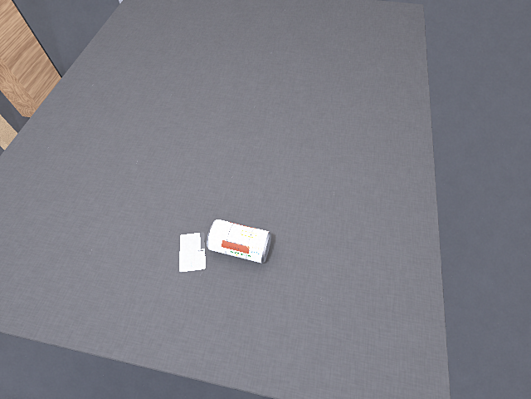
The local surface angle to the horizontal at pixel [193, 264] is 0°.
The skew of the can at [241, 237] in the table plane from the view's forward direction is 73°.
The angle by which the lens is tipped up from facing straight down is 32°.
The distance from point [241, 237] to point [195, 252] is 122 mm.
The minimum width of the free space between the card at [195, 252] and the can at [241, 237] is 17 mm.
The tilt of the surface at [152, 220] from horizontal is 0°.
